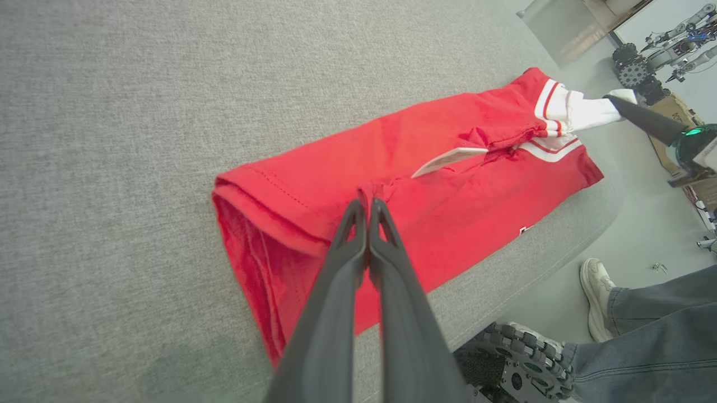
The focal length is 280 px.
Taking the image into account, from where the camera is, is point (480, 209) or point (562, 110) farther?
point (562, 110)

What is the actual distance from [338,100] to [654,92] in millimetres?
3644

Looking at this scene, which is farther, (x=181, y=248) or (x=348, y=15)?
(x=348, y=15)

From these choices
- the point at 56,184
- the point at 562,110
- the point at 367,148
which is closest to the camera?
the point at 56,184

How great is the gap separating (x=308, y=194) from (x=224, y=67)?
106mm

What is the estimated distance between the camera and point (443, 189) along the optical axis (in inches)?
7.53

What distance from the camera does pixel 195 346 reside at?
0.129 meters

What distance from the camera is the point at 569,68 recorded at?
208.9 cm

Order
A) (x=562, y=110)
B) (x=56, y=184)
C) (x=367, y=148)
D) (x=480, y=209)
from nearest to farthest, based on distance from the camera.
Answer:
(x=56, y=184) < (x=367, y=148) < (x=480, y=209) < (x=562, y=110)

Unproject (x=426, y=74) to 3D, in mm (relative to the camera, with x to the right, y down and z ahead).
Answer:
(69, -119, 275)

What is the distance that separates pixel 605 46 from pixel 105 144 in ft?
14.390

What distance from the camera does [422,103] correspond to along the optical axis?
0.785ft

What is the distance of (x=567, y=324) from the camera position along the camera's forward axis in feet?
2.439

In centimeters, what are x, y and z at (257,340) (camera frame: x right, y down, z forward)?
(-5.3, 7.9, 14.2)

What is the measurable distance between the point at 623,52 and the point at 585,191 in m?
3.540

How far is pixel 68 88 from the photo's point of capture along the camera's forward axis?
13.4 cm

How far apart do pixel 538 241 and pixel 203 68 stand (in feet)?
1.122

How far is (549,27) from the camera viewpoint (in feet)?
7.529

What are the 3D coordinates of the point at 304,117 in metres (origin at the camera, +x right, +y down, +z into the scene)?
(-0.038, -0.052, 0.191)

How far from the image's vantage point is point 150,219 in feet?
0.438

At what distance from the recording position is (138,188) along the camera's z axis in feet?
0.442

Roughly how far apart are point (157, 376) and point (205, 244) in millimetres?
62

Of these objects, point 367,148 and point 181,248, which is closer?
point 181,248
